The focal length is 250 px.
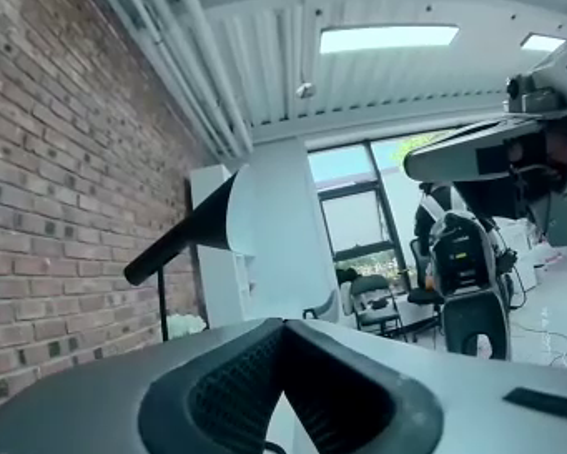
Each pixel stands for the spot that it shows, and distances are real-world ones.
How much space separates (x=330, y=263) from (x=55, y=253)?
2591mm

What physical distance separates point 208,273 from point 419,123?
133.10 inches

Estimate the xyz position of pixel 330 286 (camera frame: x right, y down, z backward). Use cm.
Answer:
(52.5, 68.3, -281.5)

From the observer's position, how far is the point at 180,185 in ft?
5.67

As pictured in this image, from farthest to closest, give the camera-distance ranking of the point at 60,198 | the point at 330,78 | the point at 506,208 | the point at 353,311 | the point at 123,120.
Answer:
the point at 353,311
the point at 330,78
the point at 123,120
the point at 60,198
the point at 506,208

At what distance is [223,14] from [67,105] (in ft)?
4.00

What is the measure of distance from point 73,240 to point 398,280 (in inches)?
129.98

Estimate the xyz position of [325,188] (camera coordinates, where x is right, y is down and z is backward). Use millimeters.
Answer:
(556, -506, -3283)

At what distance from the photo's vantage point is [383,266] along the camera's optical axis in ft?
10.40

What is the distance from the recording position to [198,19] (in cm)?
110.1

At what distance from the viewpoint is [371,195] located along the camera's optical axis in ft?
10.85

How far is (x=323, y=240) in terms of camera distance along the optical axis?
2.91 meters

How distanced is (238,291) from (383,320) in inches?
67.57

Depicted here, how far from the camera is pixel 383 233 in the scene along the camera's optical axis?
3240 mm

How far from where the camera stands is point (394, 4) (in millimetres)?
1495

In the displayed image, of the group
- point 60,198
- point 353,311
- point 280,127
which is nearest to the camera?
point 60,198

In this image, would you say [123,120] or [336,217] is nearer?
[123,120]

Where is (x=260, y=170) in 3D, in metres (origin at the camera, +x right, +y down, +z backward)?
(-0.288, -0.699, -3.030)

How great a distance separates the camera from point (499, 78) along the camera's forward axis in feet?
8.67

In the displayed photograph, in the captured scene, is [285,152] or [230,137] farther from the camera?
[285,152]

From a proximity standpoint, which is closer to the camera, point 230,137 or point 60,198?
point 60,198

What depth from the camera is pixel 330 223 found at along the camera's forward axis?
3.25 meters

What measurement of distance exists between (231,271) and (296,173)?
5.690 ft
